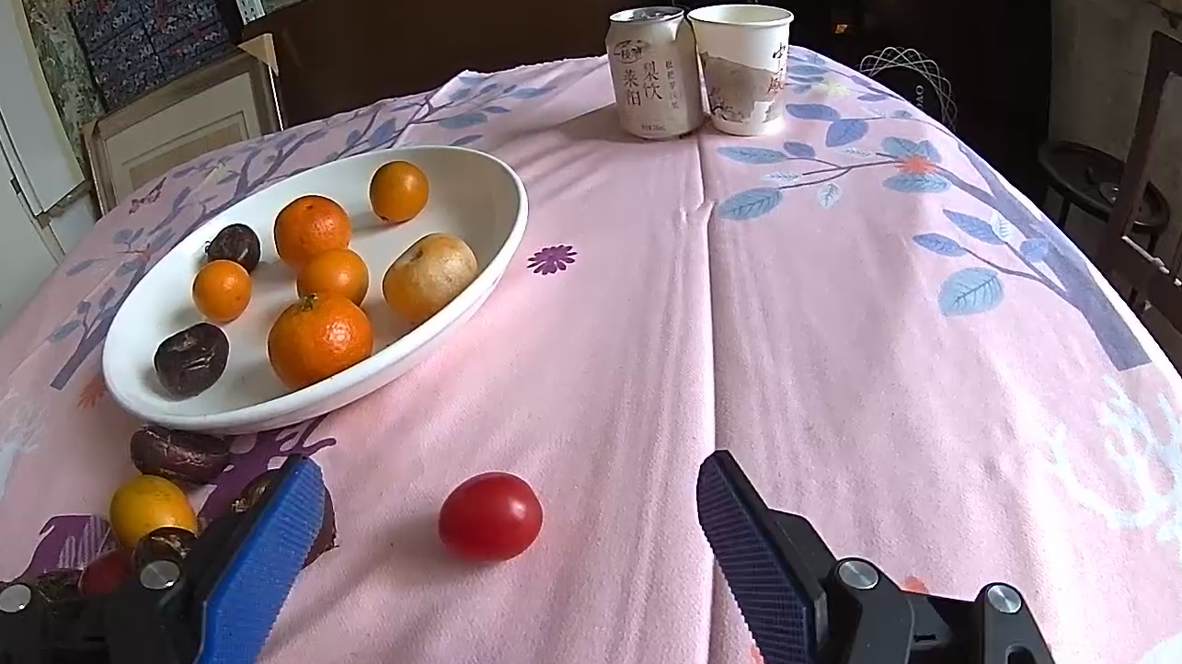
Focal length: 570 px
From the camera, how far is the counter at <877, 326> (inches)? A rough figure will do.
Approximately 8 inches
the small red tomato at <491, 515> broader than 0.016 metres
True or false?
True
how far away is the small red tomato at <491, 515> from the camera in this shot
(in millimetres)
Approximately 158 millimetres
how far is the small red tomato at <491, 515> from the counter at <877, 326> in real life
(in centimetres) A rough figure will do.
Approximately 17 centimetres
